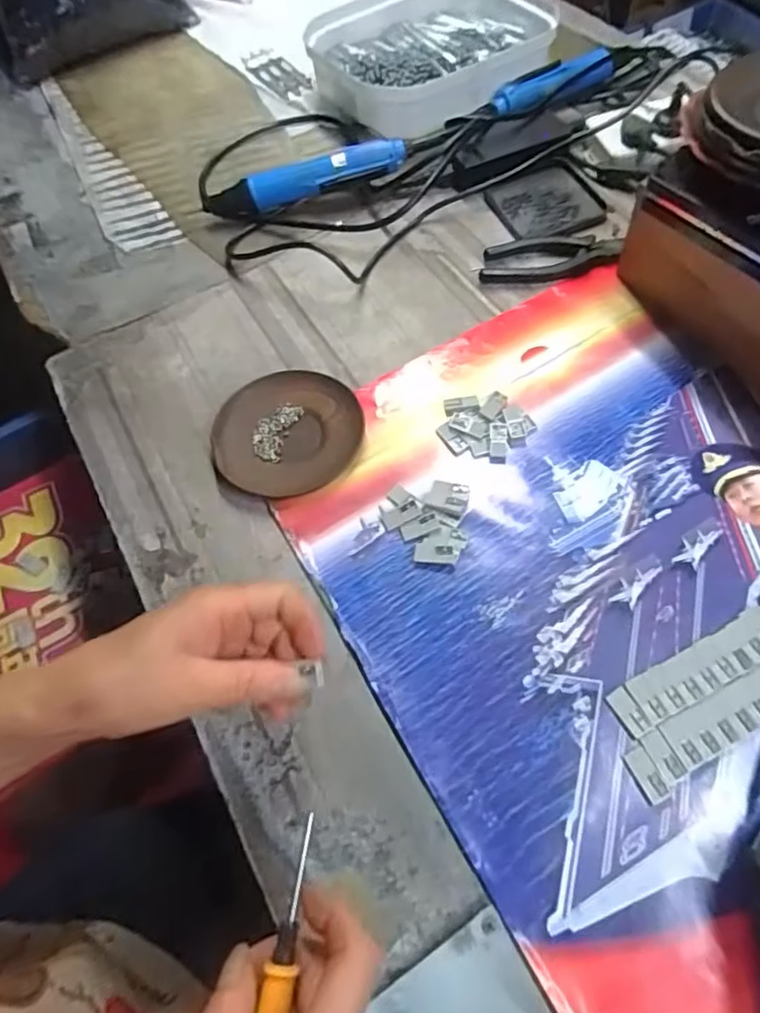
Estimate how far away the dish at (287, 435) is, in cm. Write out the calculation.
Opposite edges: (210, 435), (364, 435)
Actual size ~ 12.2 cm
Size in the image = 364 - 210 = 154 px
Focal length ~ 600 px
Depth = focal length * actual size / size in the image = 600 * 12.2 / 154 = 47.5 cm
